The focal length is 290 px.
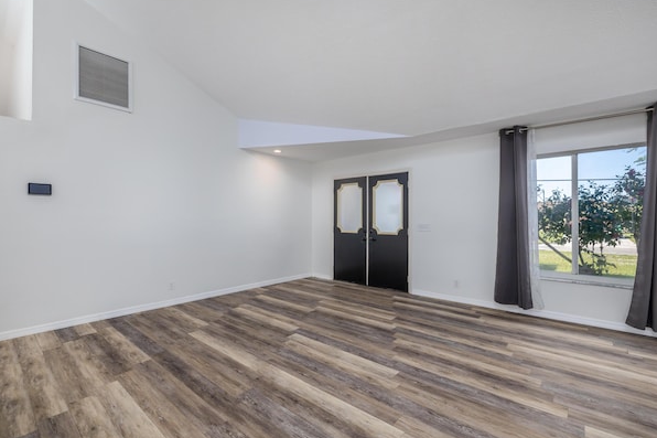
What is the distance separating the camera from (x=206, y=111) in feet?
15.2

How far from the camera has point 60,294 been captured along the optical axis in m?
3.38

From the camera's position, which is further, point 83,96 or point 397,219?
point 397,219

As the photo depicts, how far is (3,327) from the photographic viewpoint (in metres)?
3.06

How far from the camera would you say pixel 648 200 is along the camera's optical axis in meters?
3.03

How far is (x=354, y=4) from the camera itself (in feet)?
7.73

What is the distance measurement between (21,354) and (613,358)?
18.3ft

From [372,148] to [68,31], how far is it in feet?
14.0

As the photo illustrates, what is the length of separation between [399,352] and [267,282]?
3340 mm

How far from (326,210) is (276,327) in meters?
3.29

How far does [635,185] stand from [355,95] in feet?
11.5

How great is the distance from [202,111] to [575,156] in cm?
540

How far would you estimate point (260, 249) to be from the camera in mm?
5463

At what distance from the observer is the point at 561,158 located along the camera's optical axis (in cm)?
378

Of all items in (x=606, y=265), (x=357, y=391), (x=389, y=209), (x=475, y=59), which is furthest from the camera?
(x=389, y=209)

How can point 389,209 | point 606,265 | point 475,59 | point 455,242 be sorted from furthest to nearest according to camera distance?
point 389,209 > point 455,242 > point 606,265 > point 475,59

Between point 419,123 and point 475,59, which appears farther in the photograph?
point 419,123

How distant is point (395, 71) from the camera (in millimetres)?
3001

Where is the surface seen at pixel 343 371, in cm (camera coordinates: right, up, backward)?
(13, -130, -244)

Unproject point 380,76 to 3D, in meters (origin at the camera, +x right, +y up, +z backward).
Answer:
(0.58, 1.56, -3.12)

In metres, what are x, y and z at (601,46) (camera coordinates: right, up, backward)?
(2.22, 1.40, -2.28)

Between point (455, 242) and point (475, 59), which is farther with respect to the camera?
point (455, 242)

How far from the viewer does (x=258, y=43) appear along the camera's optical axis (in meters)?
3.15
